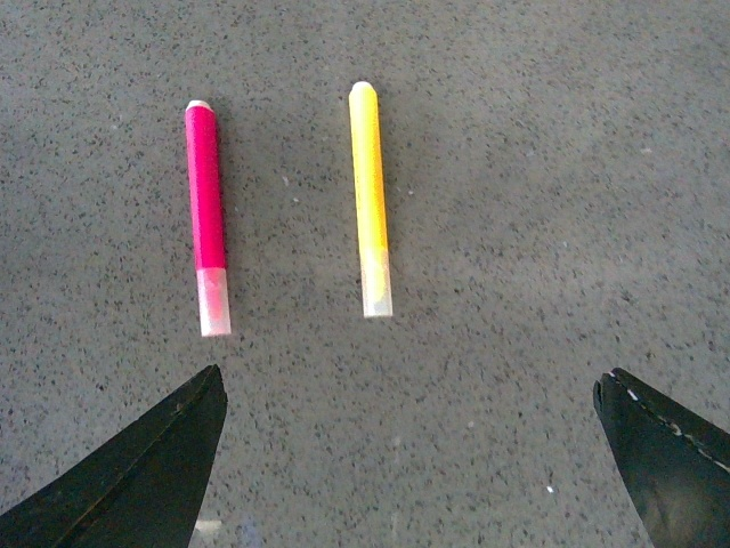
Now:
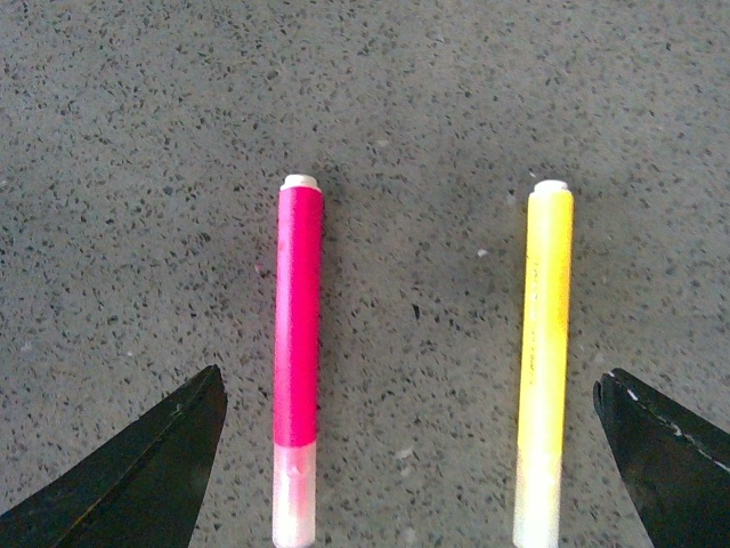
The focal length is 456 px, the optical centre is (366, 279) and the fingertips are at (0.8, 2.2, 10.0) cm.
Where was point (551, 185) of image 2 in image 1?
[361, 84]
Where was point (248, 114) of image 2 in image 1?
[161, 72]
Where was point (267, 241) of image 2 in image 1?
[182, 150]
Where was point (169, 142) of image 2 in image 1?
[110, 96]
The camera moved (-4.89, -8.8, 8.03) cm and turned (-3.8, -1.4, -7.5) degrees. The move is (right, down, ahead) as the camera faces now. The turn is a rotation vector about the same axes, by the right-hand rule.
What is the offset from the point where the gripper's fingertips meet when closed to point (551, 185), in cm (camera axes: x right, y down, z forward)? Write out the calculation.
In image 1: (361, 84)
Lens distortion: small
Corrected for the turn = (361, 84) rotated by (3.8, 1.4, 7.5) degrees = (400, 49)
Parallax in x = 400 - 551 = -151 px
Pixels from centre = 400 - 366 = 34 px
Depth = (focal length · move right - pixels from centre · move ahead) / parallax = (456 · (-4.89) - 34 · 8.03) / (-151) = (-2229.84 - 273.02) / (-151) = -2502.86 / (-151) = 16.6 cm
Right of the camera = (x - centre x) · depth / focal length = (551 - 366) · 16.6 / 456 = 6.7 cm
Down from the camera = (y - centre y) · depth / focal length = (185 - 279) · 16.6 / 456 = -3.4 cm
From the fingertips = (right, down, depth) - fingertips = (6.7, -3.4, 16.6) - (0.8, 2.2, 10.0) = (5.9, -5.6, 6.6) cm
If I closed now, would that point be between the fingertips? no
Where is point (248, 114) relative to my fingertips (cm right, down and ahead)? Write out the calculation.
In image 1: (161, 72)
Lens distortion: small
Corrected for the turn = (161, 72) rotated by (3.8, 1.4, 7.5) degrees = (199, 11)
Parallax in y = 11 - 114 = -103 px
Pixels from centre = 11 - 279 = -268 px
Depth = (focal length · move down - pixels from centre · move ahead) / parallax = (456 · (-8.8) - (-268) · 8.03) / (-103) = (-4012.8 - (-2152.04)) / (-103) = -1860.76 / (-103) = 18.1 cm
Right of the camera = (x - centre x) · depth / focal length = (248 - 366) · 18.1 / 456 = -4.7 cm
Down from the camera = (y - centre y) · depth / focal length = (114 - 279) · 18.1 / 456 = -6.5 cm
From the fingertips = (right, down, depth) - fingertips = (-4.7, -6.5, 18.1) - (0.8, 2.2, 10.0) = (-5.5, -8.7, 8.1) cm
If I closed now, would that point be between the fingertips? no
